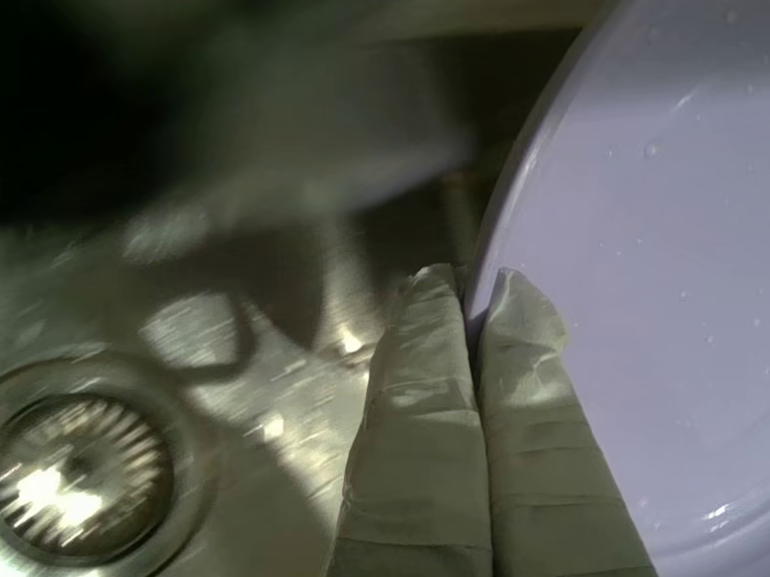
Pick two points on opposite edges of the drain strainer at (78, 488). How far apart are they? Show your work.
Actual size ≈ 7.9 cm
Opposite edges: (71, 396), (85, 564)
Size in pixels = √((85 - 71)² + (564 - 396)²) = 169 px
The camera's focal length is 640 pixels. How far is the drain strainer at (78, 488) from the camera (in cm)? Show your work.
Distance = focal length · actual size / size in pixels = 640 · 7.9 / 169 = 29.9 cm
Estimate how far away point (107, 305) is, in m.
0.298
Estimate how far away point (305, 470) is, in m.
0.347
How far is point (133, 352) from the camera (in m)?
0.306
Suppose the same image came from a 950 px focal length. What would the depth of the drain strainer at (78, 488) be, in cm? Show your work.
Distance = focal length · actual size / size in pixels = 950 · 7.9 / 169 = 44.4 cm
